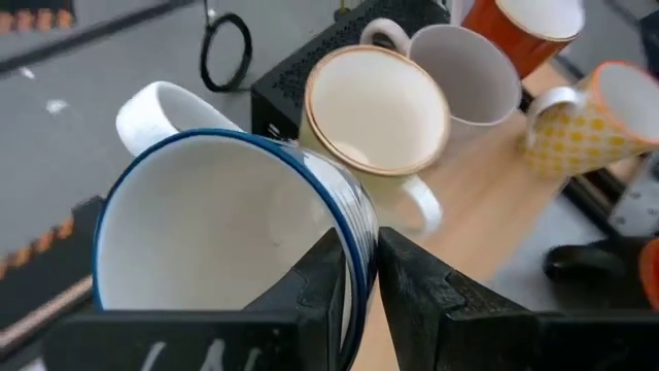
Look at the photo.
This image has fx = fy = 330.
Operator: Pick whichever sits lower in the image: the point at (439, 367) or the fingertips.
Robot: The point at (439, 367) is lower in the image.
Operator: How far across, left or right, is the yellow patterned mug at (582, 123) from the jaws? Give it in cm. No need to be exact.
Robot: 21 cm right, more or less.
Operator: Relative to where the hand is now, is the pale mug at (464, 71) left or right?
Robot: From what I can see, right.
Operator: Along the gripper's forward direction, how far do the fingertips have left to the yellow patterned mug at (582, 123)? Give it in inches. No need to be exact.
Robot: 8 in ahead.
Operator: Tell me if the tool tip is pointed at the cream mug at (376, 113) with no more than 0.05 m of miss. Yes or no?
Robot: Yes
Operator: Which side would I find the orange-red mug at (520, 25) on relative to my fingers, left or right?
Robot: From what I can see, right.
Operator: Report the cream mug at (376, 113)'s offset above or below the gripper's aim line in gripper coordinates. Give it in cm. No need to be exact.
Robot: The up/down move of the end effector in its own frame that lines it up with the cream mug at (376, 113) is 3 cm up.
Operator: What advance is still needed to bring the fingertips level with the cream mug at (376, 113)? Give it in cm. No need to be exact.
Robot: About 11 cm along the axis.
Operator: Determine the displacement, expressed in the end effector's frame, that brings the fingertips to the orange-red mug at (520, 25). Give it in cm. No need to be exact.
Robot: The gripper should go 15 cm right, 9 cm up and 21 cm forward.
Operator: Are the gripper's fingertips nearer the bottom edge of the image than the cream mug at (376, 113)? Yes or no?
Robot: Yes.
